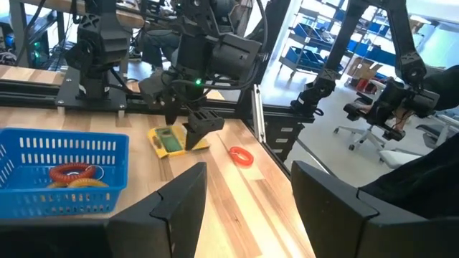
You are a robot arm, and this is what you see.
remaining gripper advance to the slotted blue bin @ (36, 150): 19.5 cm
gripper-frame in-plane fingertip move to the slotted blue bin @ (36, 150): left 28.3 cm and down 7.9 cm
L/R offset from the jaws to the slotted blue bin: left 28.3 cm
